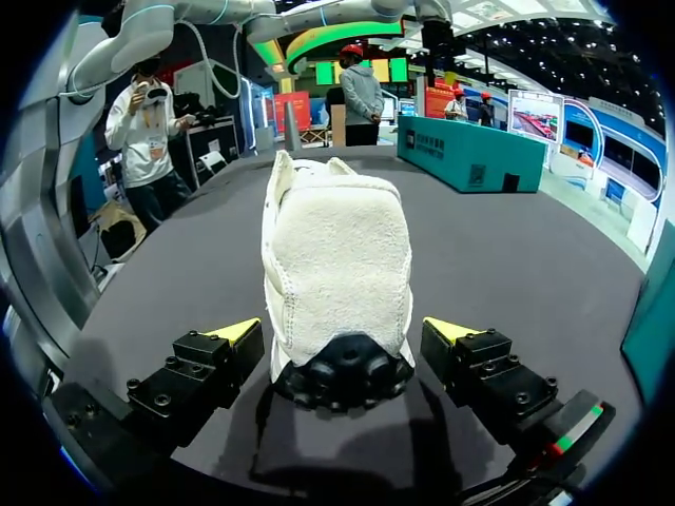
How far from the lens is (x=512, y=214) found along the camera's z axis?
0.315 meters

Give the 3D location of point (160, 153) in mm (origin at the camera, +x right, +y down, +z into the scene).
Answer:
(-1019, -502, 873)

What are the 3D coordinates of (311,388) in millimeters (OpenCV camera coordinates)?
(-16, 78, 101)

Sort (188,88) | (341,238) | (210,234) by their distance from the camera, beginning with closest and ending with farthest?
(341,238) < (210,234) < (188,88)

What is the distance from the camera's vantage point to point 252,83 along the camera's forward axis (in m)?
4.802

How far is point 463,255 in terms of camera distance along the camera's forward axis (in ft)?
0.751

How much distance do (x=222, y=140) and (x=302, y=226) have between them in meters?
2.649

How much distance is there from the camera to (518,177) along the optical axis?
0.388 m

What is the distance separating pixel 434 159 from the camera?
47.3 centimetres

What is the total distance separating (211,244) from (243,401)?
228 mm

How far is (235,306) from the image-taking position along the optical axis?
0.181 metres

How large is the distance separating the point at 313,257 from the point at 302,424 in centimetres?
10.8

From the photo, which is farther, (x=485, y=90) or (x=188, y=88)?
(x=485, y=90)

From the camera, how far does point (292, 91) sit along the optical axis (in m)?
5.447

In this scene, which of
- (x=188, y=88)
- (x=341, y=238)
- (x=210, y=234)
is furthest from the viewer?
(x=188, y=88)

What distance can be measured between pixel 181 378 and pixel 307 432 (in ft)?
0.280

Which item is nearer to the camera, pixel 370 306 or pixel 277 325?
pixel 370 306

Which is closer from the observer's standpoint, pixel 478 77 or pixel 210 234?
pixel 210 234

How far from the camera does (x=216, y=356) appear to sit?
6.6 cm

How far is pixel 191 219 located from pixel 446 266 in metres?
0.421

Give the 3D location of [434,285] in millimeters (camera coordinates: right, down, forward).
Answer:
(86, 40, 195)

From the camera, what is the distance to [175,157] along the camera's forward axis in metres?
1.405

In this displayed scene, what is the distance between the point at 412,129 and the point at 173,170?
1350 mm
